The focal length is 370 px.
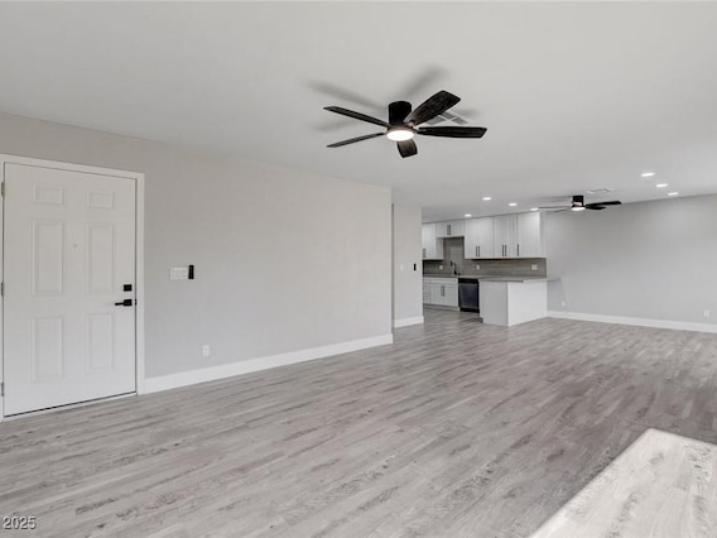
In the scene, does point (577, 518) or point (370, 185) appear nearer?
point (577, 518)

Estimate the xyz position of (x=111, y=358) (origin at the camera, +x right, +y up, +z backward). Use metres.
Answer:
(-2.40, -0.87, -3.65)

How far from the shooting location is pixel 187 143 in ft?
12.9

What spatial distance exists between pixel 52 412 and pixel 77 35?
3067 millimetres

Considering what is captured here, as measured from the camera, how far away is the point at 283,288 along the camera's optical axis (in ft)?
15.9

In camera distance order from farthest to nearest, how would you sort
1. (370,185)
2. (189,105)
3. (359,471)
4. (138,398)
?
(370,185) > (138,398) > (189,105) > (359,471)

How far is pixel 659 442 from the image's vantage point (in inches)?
104

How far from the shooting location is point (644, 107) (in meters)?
2.95

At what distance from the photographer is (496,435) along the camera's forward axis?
279cm

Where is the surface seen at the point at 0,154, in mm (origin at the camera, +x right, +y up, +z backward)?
(-2987, 955, -3158)

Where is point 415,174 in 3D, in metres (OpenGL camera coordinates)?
(0.82, 1.34, -5.21)

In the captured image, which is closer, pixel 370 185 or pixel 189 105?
pixel 189 105

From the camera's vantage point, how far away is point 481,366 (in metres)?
4.64

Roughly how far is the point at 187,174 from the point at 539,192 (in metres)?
5.70

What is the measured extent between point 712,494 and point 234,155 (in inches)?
195

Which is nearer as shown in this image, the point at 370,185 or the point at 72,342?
the point at 72,342

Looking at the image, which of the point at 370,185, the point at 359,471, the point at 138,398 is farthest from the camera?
the point at 370,185

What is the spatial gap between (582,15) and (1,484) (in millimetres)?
4227

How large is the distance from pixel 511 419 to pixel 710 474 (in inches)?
48.2

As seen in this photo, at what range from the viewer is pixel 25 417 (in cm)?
322

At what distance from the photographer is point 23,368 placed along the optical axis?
3.24 metres

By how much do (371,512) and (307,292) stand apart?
11.1 feet

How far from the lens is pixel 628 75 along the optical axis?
2.45m
